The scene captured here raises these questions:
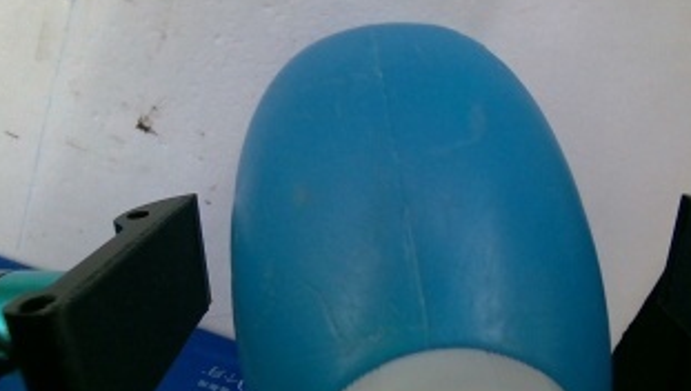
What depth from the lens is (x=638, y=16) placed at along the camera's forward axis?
0.661 feet

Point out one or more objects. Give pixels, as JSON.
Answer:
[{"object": "bottle", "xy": [409, 212]}]

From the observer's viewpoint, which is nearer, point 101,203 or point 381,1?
point 381,1

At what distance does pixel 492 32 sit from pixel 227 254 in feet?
0.53

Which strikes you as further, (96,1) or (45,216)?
(45,216)

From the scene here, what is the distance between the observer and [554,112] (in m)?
0.21

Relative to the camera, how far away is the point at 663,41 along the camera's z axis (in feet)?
0.67

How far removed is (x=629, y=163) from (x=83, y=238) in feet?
0.86

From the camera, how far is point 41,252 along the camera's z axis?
9.58 inches

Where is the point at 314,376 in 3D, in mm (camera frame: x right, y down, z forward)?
(-3, 17, 44)

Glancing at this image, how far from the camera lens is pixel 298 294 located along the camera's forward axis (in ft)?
0.19

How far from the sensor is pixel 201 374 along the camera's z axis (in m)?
0.22

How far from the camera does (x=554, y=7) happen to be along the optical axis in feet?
0.67

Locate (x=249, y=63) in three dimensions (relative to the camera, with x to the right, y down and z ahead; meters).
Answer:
(-0.041, -0.058, 0.216)

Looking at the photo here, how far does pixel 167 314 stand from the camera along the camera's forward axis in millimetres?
88

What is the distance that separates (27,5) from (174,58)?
61 mm

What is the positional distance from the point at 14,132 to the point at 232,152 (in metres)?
0.10

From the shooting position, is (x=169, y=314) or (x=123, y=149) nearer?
(x=169, y=314)
